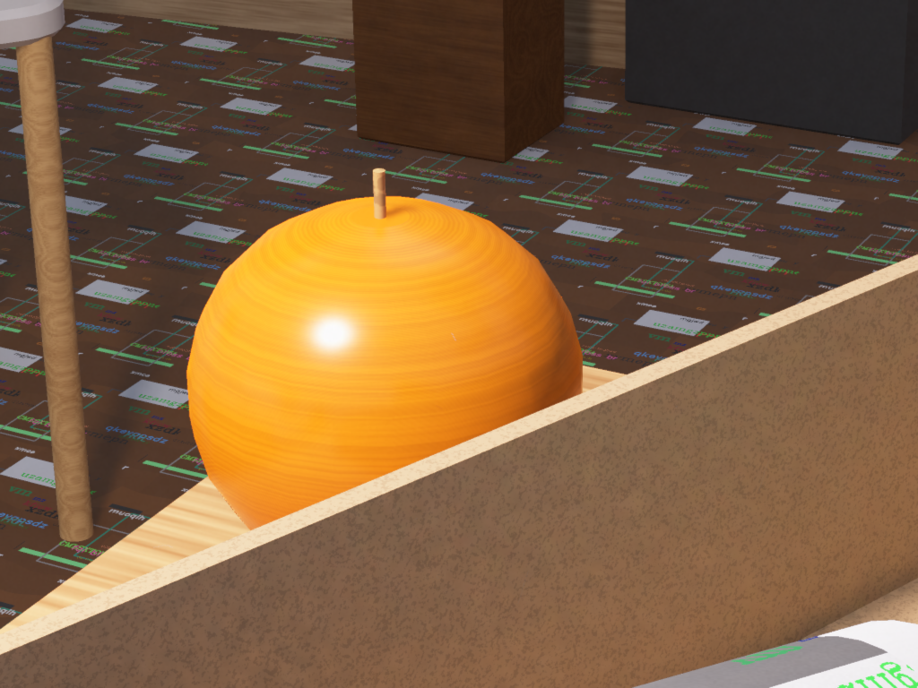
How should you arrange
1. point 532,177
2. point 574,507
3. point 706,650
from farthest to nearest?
point 532,177 > point 706,650 > point 574,507

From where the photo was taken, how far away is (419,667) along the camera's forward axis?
475 millimetres

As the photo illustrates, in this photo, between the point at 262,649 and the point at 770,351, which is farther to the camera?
the point at 770,351

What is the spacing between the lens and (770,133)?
310.9 centimetres

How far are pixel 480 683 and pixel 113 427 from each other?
6.496ft

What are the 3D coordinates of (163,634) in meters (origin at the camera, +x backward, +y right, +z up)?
(-0.432, -0.047, -0.046)

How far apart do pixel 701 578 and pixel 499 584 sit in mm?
55

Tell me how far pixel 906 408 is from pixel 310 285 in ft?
0.404

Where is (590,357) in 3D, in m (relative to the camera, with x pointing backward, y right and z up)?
(-2.559, 0.124, -0.013)

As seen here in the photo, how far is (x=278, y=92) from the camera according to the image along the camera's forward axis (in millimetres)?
3270

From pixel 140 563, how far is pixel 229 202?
2366 mm

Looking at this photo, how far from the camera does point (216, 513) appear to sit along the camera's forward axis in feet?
2.004

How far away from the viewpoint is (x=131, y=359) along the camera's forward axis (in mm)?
2575

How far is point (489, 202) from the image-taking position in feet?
9.603

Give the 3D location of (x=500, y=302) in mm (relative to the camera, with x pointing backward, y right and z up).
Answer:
(-550, 8, 8)

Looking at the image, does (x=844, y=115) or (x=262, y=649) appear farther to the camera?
(x=844, y=115)

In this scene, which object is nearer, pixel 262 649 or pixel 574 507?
pixel 262 649

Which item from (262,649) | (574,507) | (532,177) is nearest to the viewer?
(262,649)

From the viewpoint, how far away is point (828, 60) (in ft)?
10.048

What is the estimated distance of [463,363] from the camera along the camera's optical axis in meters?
0.542

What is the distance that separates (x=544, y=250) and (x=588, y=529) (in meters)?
2.312

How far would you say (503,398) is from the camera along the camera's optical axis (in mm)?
546
